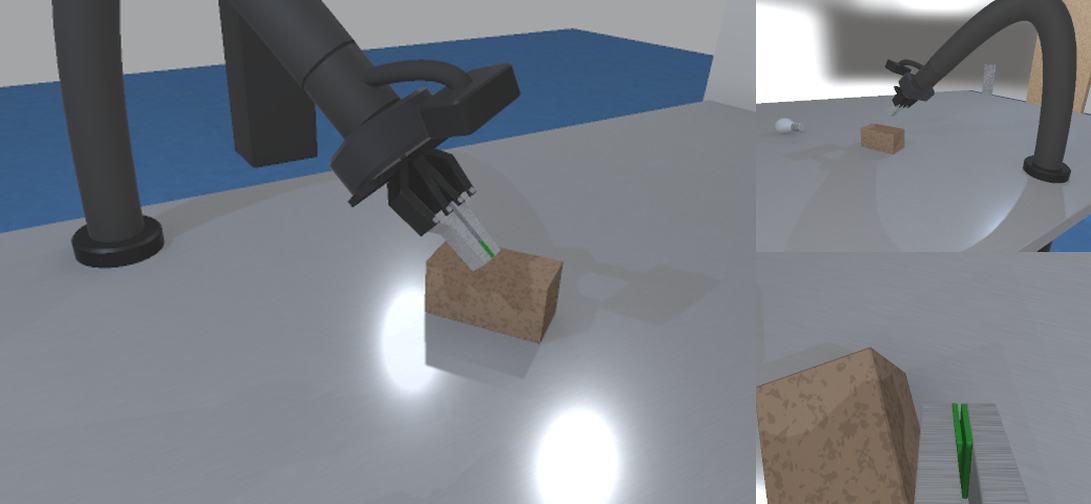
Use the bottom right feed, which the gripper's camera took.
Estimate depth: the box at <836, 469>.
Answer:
14.5 centimeters.
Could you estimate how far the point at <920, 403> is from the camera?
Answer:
The depth is 19.7 centimeters.
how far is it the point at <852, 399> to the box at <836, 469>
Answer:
That's roughly 2.5 centimeters.
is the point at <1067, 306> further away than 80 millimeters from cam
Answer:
Yes
